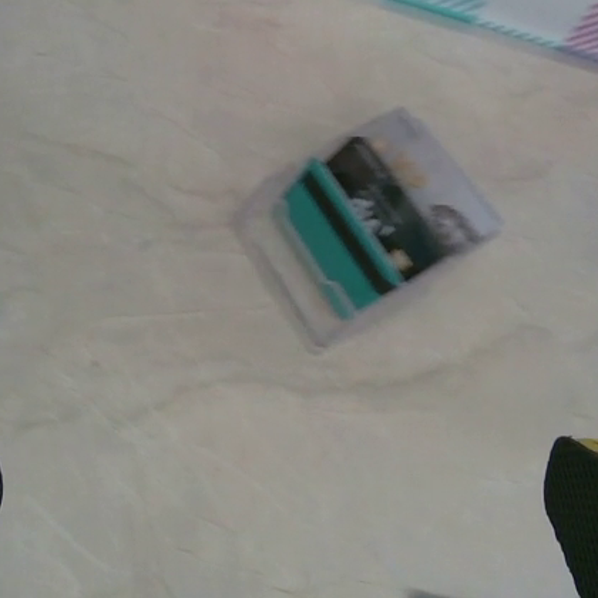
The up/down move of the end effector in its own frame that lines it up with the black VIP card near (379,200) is 4 cm down.
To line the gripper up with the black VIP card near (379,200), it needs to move 7 cm right.
